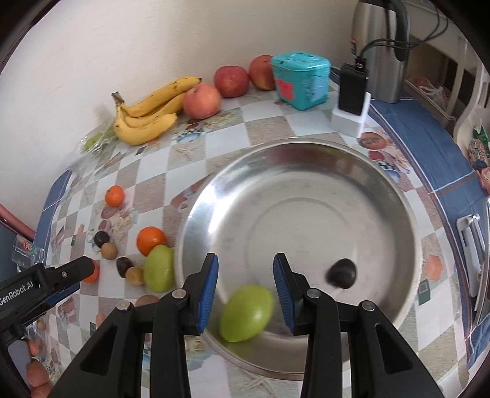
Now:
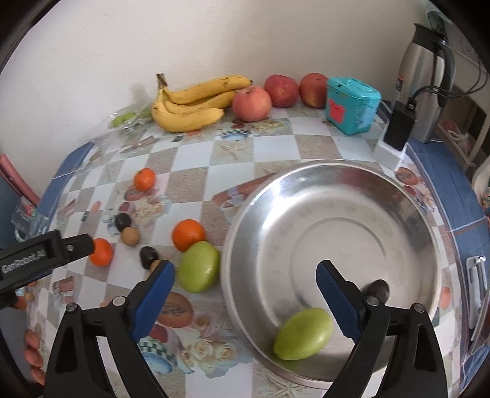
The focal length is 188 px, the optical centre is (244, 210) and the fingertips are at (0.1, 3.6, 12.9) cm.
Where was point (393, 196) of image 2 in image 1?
[353, 165]
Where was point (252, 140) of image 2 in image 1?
[204, 138]
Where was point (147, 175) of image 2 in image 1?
[115, 192]
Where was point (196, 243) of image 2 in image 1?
[155, 247]
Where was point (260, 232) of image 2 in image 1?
[210, 227]
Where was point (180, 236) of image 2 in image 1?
[142, 244]
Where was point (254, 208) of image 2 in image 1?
[201, 206]
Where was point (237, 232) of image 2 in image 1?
[185, 232]
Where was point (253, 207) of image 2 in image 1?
[200, 205]
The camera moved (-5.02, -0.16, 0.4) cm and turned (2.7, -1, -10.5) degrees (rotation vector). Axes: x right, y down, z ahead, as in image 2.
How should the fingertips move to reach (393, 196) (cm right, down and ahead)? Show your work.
Same point in image 1: (353, 165)
Lens distortion: too large to triangulate
Depth ≈ 16.9 cm
Right of the camera ≈ 17.5 cm
Down from the camera ≈ -1.6 cm
Offset = (right, down, depth) - fingertips = (17.5, -1.6, 16.9) - (0.1, 3.6, 12.9) = (17.4, -5.2, 4.0) cm
Is that point where the fingertips would close? no
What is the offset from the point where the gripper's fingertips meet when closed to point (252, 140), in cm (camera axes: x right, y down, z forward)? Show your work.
Same point in image 1: (204, 138)
Lens distortion: too large to triangulate
Depth ≈ 28.3 cm
Right of the camera ≈ 1.4 cm
Down from the camera ≈ -11.0 cm
Offset = (right, down, depth) - fingertips = (1.4, -11.0, 28.3) - (0.1, 3.6, 12.9) = (1.3, -14.6, 15.4) cm
Is that point where the fingertips would close? no
